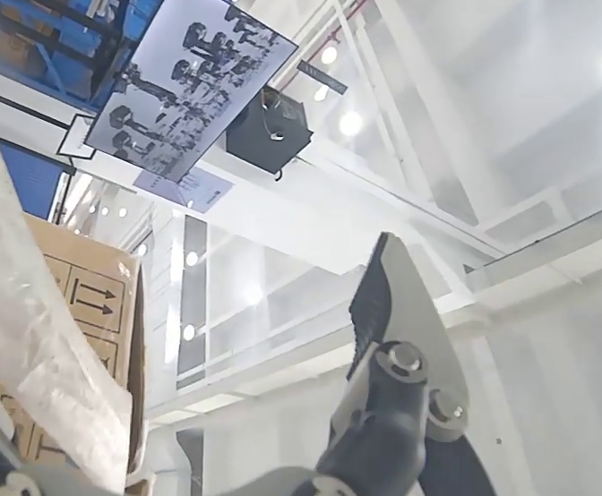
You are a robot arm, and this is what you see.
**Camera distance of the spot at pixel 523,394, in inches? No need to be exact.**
approx. 180 inches

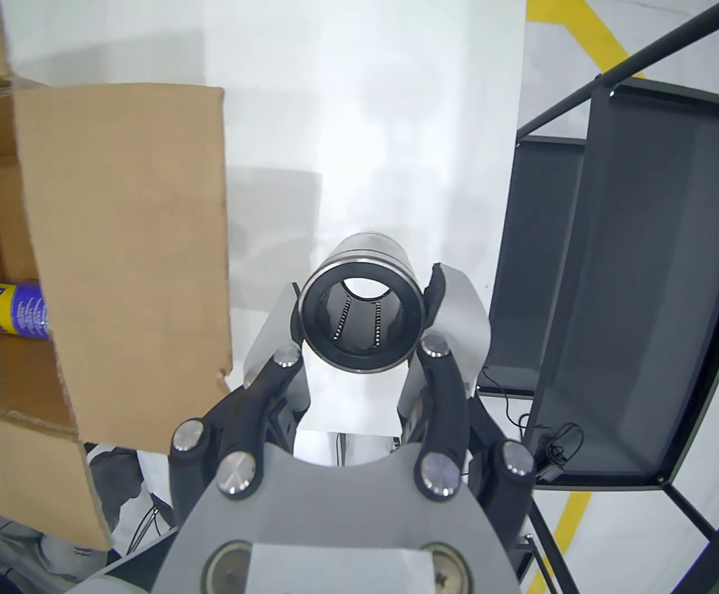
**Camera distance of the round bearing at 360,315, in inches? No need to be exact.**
approx. 6 inches

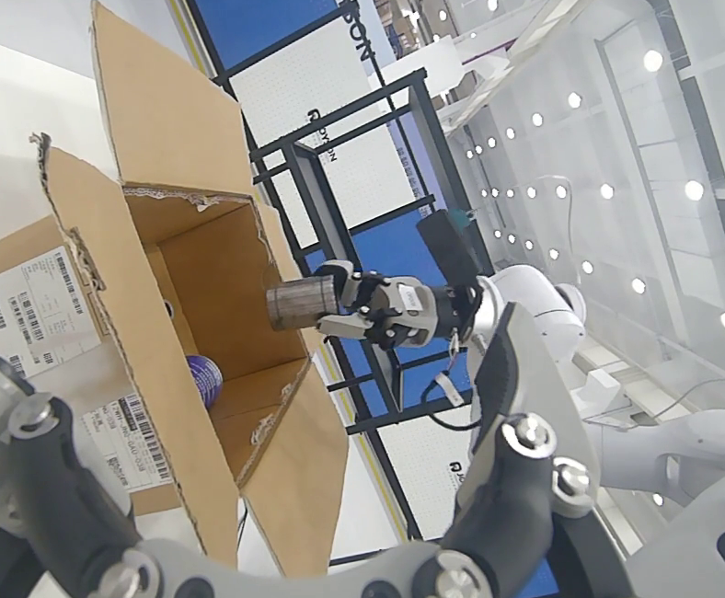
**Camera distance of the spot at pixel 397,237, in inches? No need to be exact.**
approx. 129 inches

